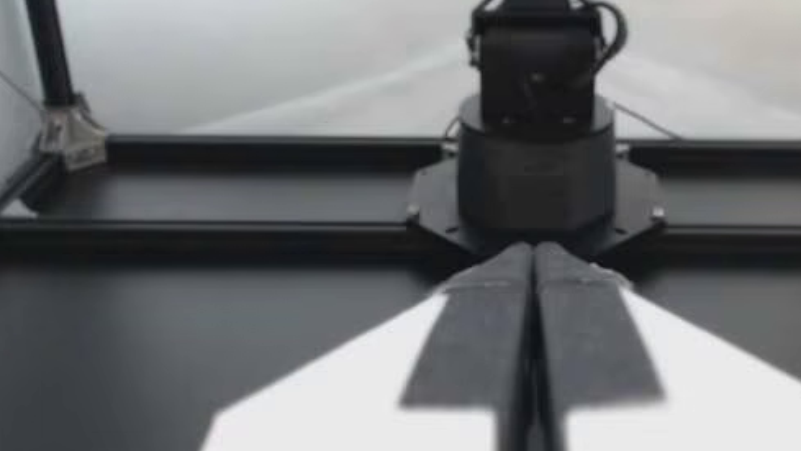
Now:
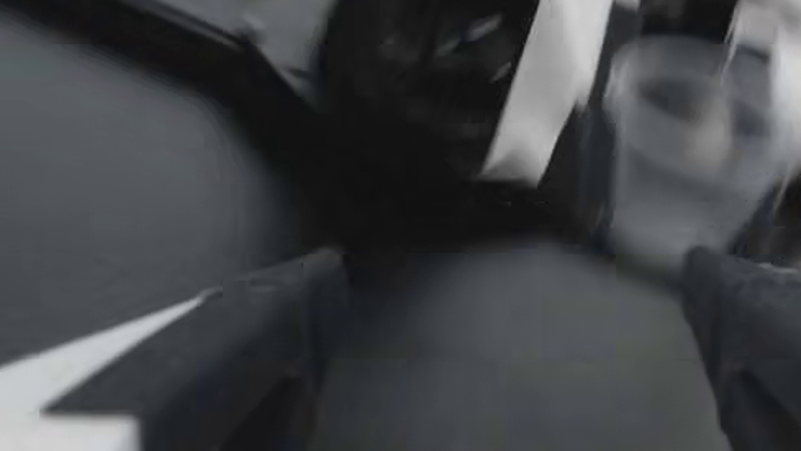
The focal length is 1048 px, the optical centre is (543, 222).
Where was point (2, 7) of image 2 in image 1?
[259, 266]
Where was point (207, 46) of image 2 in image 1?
[391, 238]
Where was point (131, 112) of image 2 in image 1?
[363, 301]
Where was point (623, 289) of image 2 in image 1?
[735, 290]
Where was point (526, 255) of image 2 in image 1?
[656, 292]
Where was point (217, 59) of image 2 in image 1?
[401, 244]
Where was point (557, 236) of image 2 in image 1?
[676, 271]
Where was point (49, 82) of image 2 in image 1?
[307, 303]
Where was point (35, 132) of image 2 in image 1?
[312, 337]
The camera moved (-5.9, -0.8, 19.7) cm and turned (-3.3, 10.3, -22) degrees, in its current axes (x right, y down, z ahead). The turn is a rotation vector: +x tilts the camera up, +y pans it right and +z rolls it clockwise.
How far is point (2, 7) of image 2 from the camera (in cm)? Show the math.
Match in image 1: (259, 266)
Lens distortion: small
Without the rotation = (259, 266) rotated by (3.3, -10.3, 22) degrees = (64, 53)
Shift in x = 64 - 2 = 62 px
Pixels from centre = 64 - 543 = -479 px
Depth = (focal length * move right - pixels from centre * move ahead) / shift = (1048 * (-5.9) - (-479) * 19.7) / 62 = (-6183.2 - (-9436.3)) / 62 = 3253.1 / 62 = 52.5 cm
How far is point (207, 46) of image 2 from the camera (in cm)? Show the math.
Match in image 1: (391, 238)
Lens distortion: small
Without the rotation = (391, 238) rotated by (3.3, -10.3, 22) degrees = (213, 81)
Shift in y = 81 - 46 = 35 px
Pixels from centre = 81 - 222 = -141 px
Depth = (focal length * move down - pixels from centre * move ahead) / shift = (1048 * (-0.8) - (-141) * 19.7) / 35 = (-838.4 - (-2777.7)) / 35 = 1939.3 / 35 = 55.4 cm
